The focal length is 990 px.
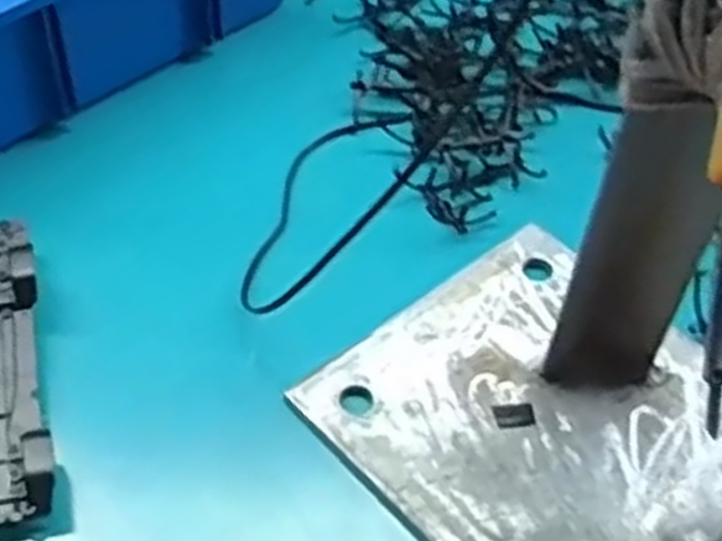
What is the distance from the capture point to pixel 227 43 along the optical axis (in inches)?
29.44

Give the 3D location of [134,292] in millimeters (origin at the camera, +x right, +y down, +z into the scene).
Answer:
(-133, 13, 567)

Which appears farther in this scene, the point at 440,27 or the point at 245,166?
the point at 440,27

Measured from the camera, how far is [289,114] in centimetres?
68.5

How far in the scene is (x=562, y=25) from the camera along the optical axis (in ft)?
2.388

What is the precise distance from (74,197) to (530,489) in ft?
1.123

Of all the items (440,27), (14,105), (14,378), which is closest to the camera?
(14,378)

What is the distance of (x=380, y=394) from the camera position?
530 mm

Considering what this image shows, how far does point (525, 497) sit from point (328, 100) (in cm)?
31.8

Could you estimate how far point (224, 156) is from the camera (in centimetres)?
66.3

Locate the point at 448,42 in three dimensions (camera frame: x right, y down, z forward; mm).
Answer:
(61, -165, 728)

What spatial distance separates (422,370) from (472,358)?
29 mm

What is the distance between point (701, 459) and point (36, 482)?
1.080 feet

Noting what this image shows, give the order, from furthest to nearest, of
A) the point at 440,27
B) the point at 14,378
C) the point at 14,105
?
the point at 440,27 → the point at 14,105 → the point at 14,378

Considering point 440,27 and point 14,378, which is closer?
point 14,378

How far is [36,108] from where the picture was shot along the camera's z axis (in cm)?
64.2

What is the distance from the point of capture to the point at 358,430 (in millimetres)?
512

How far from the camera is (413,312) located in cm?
56.8

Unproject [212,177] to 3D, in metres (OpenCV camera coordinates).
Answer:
(-0.099, -0.061, 0.648)

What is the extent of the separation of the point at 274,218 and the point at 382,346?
115mm

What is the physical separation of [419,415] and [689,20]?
0.789 feet

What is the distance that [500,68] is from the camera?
0.709m

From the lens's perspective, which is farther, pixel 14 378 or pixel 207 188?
pixel 207 188
